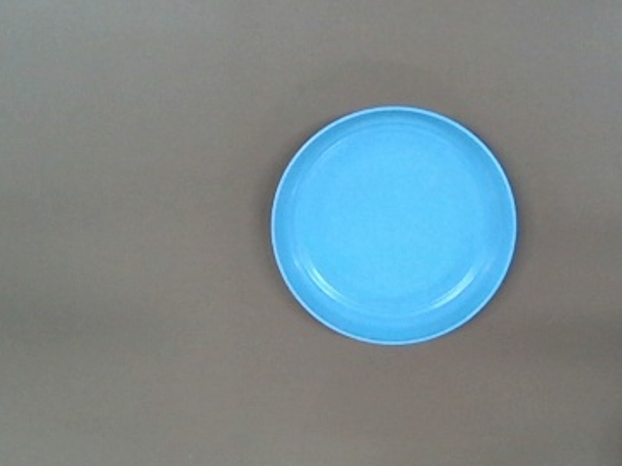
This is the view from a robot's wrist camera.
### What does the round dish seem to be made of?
Probably plastic

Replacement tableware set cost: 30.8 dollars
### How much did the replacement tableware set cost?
30.8 dollars

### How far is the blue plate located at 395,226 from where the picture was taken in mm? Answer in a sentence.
The depth at the blue plate located at 395,226 is 549 millimeters.

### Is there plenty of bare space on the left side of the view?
Yes, the left side is just bare surface.

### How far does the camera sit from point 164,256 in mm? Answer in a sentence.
Along the camera's viewing axis, point 164,256 is 587 millimeters out.

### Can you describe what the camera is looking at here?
A round, bright blue plate sits on a plain brownish-grey surface, seen from above. It is a little right of the middle, and there is nothing on it. The rest of the surface is bare.

